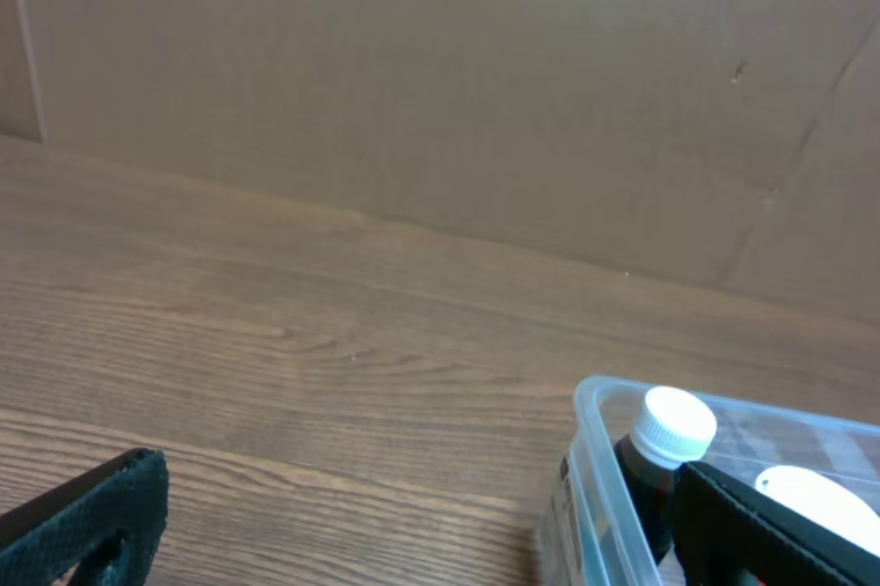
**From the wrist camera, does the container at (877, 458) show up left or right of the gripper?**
The side of the gripper that the container at (877, 458) is on is the right.

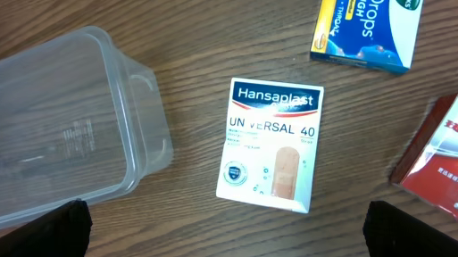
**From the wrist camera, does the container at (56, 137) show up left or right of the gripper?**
The side of the gripper that the container at (56, 137) is on is the left.

